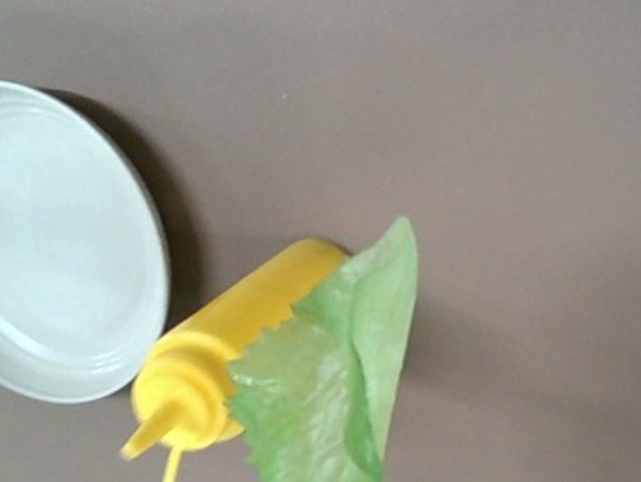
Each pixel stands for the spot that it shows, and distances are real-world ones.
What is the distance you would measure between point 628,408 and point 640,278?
0.231 ft

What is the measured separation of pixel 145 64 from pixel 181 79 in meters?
0.022

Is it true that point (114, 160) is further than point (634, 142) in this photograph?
Yes

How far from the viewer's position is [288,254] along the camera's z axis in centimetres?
37.3

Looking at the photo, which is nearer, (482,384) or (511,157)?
(511,157)

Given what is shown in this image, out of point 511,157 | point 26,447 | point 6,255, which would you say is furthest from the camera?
point 26,447

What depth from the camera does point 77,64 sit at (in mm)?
424

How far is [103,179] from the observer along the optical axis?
16.87 inches

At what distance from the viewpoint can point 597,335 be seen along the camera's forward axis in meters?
0.344

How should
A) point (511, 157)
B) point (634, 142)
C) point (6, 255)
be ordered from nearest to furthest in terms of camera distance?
point (634, 142), point (511, 157), point (6, 255)

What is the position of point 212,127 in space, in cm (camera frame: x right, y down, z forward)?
(-5.7, -6.0, 40.0)

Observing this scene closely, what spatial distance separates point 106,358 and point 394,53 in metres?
0.259

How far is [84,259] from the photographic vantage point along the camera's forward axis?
1.492 feet

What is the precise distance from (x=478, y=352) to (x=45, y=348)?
285 millimetres

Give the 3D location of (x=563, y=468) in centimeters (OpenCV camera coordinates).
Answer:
(13.2, 12.3, 37.1)

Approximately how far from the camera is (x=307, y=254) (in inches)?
14.65

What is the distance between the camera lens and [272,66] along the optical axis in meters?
0.377

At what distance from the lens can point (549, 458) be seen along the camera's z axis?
0.373 metres

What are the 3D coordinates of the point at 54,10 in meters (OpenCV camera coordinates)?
(-0.145, -0.126, 0.420)

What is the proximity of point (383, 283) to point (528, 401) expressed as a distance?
0.235m

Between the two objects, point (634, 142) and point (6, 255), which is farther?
point (6, 255)

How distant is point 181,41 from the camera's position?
39.4 centimetres

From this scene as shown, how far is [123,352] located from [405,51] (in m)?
0.248
